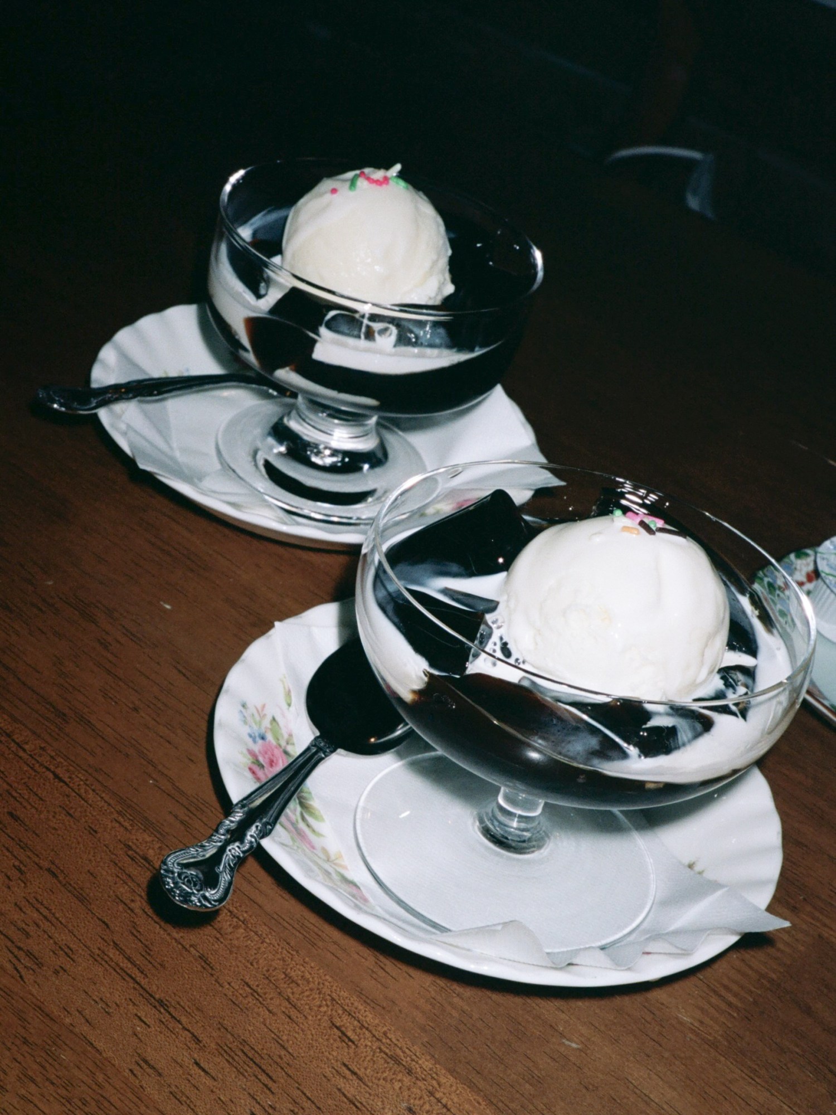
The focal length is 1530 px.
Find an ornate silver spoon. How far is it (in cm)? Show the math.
Location: (259, 810)
Opposite edges: (177, 904), (375, 679)
Apparent span = √((375 − 177)² + (904 − 679)²) = 300 px
Real span ≈ 7.1 cm
Depth = focal length × real span / apparent span = 1530 × 7.1 / 300 = 36.2 cm
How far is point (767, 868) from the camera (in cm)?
37.1
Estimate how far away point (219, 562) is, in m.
0.437
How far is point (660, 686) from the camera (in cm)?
35.4
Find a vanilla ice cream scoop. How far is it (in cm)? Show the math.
Location: (617, 607)
Opposite edges: (506, 581), (727, 634)
Apparent span = √((727 − 506)² + (634 − 581)²) = 227 px
Real span ≈ 5.3 cm
Depth = focal length × real span / apparent span = 1530 × 5.3 / 227 = 35.7 cm
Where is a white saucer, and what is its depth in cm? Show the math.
Location: (339, 784)
Opposite edges: (214, 735), (762, 904)
Apparent span = √((762 − 214)² + (904 − 735)²) = 573 px
Real span ≈ 14.1 cm
Depth = focal length × real span / apparent span = 1530 × 14.1 / 573 = 37.6 cm
